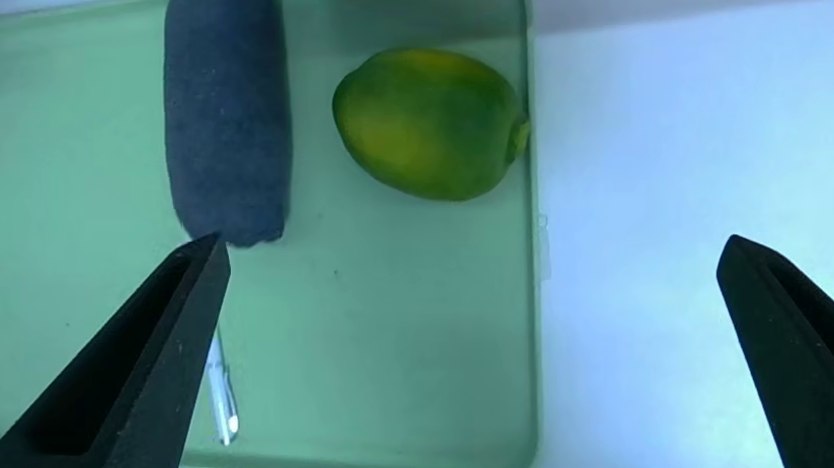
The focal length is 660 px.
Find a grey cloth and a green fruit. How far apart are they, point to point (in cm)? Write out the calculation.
Grey cloth: at (227, 51), depth: about 29.9 cm
Green fruit: at (433, 126), depth: about 26.4 cm
Gap in the image plane: about 10.3 cm
Depth gap = 29.9 - 26.4 = 3.5 cm
Total distance = sqrt(gap in the image plane^2 + depth gap^2) = sqrt(10.3^2 + 3.5^2) = 10.9 cm
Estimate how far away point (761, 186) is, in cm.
30.3
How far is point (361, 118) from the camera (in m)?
0.274
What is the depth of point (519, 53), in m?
0.322
